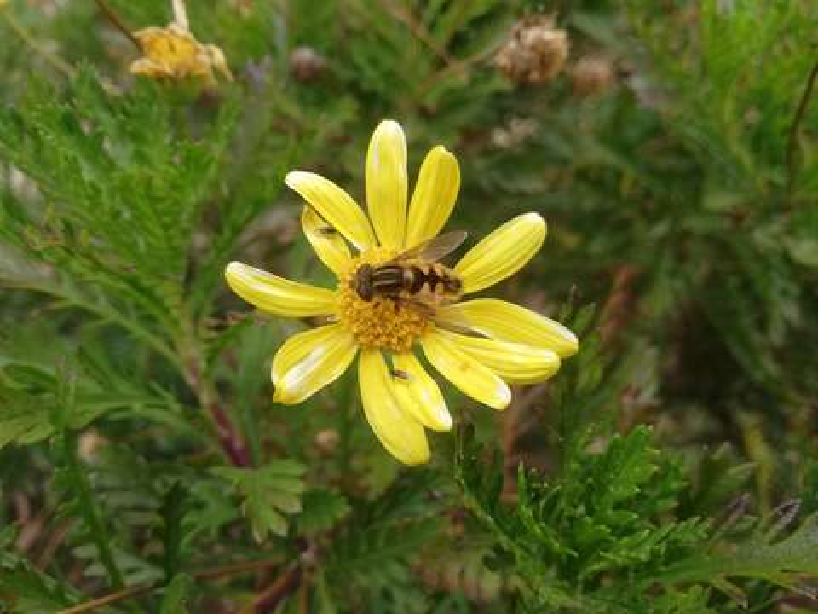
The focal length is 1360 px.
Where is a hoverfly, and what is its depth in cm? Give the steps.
Pixel: (414, 275)
Opposite edges: (353, 289), (464, 239)
Apparent size = sqrt((464 - 353)^2 + (289 - 239)^2) = 122 px
True size ≈ 1.5 cm
Depth = focal length * true size / apparent size = 1360 * 1.5 / 122 = 16.7 cm
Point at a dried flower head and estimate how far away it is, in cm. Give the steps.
Pixel: (534, 52)
Opposite edges: (506, 75), (563, 29)
Apparent size = sqrt((563 - 506)^2 + (75 - 29)^2) = 73 px
True size ≈ 1.2 cm
Depth = focal length * true size / apparent size = 1360 * 1.2 / 73 = 22.4 cm
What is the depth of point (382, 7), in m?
0.234
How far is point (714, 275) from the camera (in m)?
0.241
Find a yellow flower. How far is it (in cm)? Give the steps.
Pixel: (399, 323)
Opposite edges: (287, 183), (508, 401)
Apparent size = sqrt((508 - 287)^2 + (401 - 183)^2) = 310 px
True size ≈ 4.0 cm
Depth = focal length * true size / apparent size = 1360 * 4.0 / 310 = 17.5 cm
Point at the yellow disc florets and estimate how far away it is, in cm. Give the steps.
Pixel: (379, 311)
Opposite edges: (348, 268), (408, 350)
Apparent size = sqrt((408 - 348)^2 + (350 - 268)^2) = 102 px
True size ≈ 1.3 cm
Depth = focal length * true size / apparent size = 1360 * 1.3 / 102 = 17.3 cm
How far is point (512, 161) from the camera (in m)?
0.240
